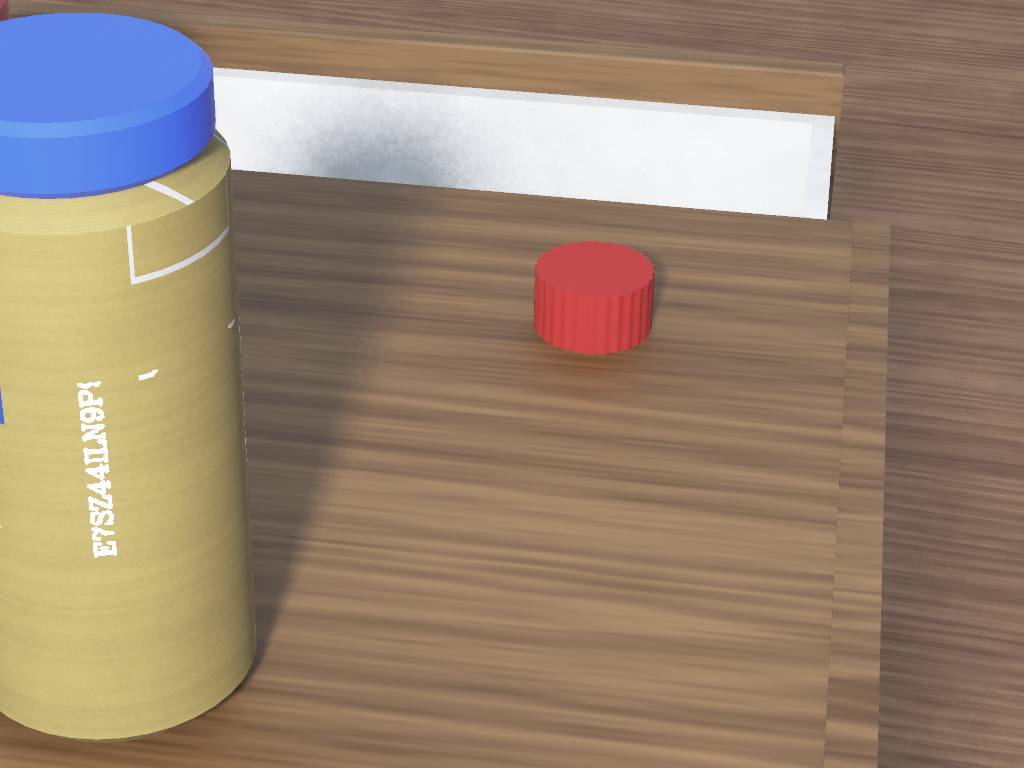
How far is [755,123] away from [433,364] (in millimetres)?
259

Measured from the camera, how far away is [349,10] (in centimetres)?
197.0

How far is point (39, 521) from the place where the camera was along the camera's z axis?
1.428 feet

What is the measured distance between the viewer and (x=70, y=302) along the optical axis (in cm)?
40.9

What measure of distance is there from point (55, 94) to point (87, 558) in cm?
9.3

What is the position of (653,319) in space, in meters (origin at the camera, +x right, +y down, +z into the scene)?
(0.040, -0.018, 0.631)

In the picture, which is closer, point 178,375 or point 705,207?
point 178,375

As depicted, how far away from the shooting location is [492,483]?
0.558 metres

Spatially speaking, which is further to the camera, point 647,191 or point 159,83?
point 647,191

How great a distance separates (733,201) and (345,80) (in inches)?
6.07

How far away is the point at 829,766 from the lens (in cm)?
46.8

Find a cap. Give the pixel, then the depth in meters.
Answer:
(593, 297), 0.604 meters

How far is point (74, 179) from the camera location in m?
0.400

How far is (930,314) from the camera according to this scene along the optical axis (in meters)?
1.515

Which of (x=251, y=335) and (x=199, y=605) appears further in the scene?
(x=251, y=335)

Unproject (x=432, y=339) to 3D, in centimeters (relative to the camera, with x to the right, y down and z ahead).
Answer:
(-2.2, -1.2, 61.9)

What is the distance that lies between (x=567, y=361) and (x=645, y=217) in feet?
0.300

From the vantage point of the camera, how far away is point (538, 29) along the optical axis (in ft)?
6.363
